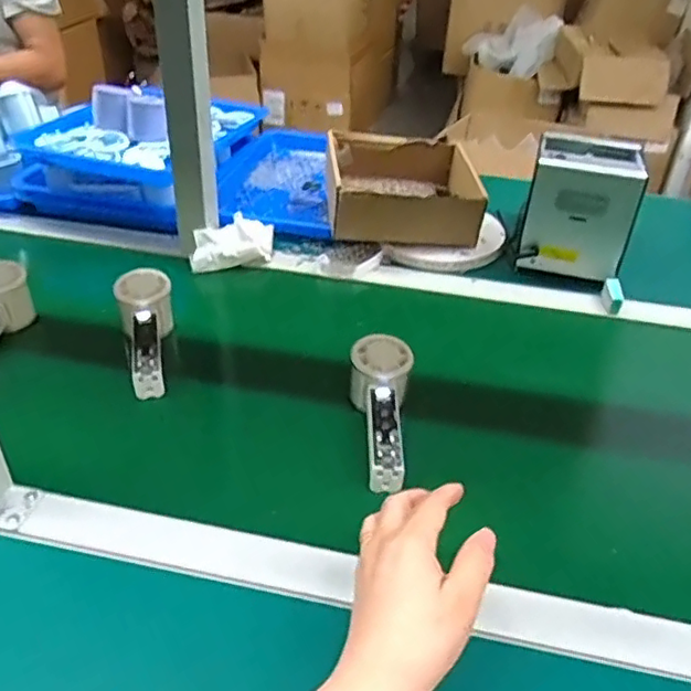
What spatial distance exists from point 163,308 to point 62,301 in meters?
0.412

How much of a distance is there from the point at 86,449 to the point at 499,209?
672 millimetres

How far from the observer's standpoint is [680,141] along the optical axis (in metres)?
2.348

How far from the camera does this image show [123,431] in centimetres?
66.3

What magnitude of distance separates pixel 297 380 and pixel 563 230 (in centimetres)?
38.1

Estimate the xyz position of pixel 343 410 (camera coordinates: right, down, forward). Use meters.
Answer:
(-0.002, 0.063, 0.650)

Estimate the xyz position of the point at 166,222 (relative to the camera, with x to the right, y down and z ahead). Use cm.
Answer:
(-24.7, -16.9, 91.3)

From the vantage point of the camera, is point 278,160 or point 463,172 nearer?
point 463,172

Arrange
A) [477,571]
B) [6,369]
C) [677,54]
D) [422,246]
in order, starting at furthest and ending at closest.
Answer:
[677,54] > [422,246] > [6,369] > [477,571]

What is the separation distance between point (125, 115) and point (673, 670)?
0.914m

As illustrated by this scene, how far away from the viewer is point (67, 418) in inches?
25.95

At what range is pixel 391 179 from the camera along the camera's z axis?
0.988m

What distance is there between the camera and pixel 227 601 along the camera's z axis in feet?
1.554

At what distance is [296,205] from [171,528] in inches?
23.55

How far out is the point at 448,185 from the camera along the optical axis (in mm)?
993

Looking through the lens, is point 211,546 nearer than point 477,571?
No

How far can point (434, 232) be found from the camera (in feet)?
2.795

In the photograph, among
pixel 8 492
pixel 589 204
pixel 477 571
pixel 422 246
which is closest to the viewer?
pixel 477 571

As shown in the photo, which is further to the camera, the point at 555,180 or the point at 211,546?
the point at 555,180

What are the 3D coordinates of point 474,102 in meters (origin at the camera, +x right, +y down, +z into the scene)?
(0.520, -0.985, 2.688)

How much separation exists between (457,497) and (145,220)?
0.665 m

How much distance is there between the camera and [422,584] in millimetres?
358

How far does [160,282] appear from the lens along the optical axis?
707 mm
